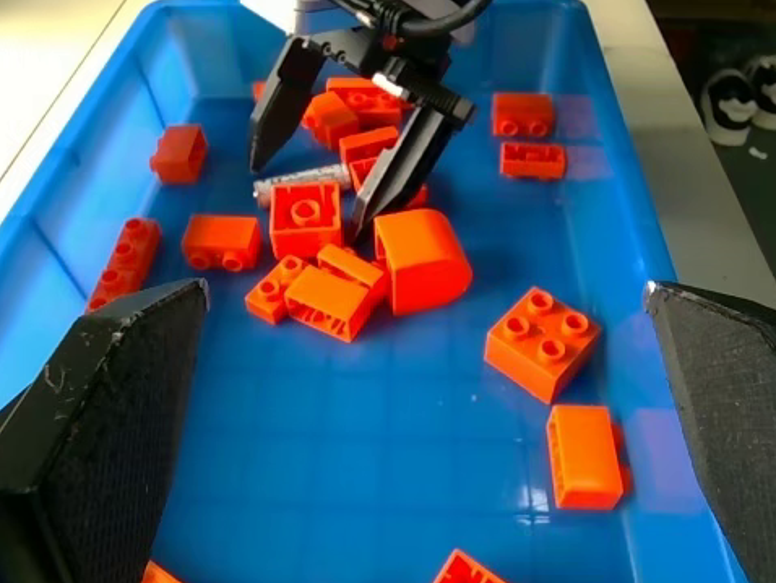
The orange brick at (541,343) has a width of 1.2 inches.
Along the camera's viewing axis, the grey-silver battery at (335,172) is 11.8 inches out.
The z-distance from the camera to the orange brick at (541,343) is 8.7 inches.
